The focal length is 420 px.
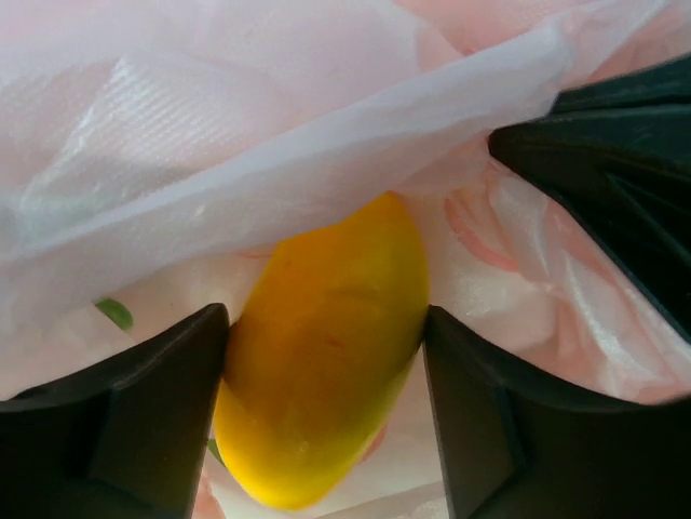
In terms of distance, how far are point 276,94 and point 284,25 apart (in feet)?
0.078

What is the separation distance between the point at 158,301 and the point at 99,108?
7.4 centimetres

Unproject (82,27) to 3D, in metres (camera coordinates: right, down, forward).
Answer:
(-0.092, -0.085, 0.148)

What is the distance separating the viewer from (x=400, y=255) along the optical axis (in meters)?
0.130

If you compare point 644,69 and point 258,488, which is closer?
point 644,69

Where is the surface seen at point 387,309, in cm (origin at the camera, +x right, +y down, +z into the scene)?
(1.4, 1.3, 12.4)

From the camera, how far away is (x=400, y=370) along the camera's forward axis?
12.8cm

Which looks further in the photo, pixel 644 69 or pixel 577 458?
pixel 644 69

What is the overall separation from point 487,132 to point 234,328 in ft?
0.324

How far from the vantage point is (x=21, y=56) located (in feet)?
0.494

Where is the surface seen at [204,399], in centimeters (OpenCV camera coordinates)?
(-4.0, 3.9, 12.3)

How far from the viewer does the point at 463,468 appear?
100mm

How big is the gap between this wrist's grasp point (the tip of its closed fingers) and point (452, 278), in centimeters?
5.5

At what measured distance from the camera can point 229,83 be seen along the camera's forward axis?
149 mm

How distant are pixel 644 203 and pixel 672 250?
0.043 feet

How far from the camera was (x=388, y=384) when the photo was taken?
126mm

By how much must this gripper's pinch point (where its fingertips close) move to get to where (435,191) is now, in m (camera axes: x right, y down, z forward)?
(0.039, -0.043, 0.000)

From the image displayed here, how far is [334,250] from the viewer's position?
12.6 centimetres

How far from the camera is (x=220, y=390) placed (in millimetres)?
131

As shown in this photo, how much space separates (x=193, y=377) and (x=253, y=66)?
0.353 ft

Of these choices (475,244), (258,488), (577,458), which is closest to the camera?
(577,458)

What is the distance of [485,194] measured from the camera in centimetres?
14.3

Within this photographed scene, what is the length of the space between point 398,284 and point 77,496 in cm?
9.1

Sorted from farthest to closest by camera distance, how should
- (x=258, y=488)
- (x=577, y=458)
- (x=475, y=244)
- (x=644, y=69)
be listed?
1. (x=475, y=244)
2. (x=258, y=488)
3. (x=644, y=69)
4. (x=577, y=458)

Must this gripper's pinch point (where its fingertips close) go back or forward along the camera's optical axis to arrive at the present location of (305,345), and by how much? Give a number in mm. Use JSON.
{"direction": "back", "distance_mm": 30}

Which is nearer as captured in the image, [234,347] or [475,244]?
[234,347]

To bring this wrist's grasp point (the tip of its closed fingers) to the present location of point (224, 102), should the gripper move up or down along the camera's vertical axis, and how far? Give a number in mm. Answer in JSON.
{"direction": "up", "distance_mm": 75}
